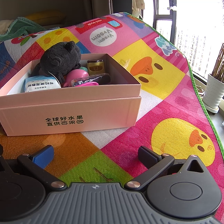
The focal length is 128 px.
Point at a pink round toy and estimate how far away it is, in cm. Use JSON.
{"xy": [78, 75], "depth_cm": 24.2}
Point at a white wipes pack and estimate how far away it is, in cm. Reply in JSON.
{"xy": [40, 84], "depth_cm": 21.1}
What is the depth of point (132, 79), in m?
0.172
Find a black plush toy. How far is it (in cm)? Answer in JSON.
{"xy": [61, 60], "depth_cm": 21.6}
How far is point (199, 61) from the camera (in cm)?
152.0
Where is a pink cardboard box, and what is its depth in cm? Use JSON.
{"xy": [66, 117], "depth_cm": 16.1}
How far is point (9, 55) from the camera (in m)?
0.332
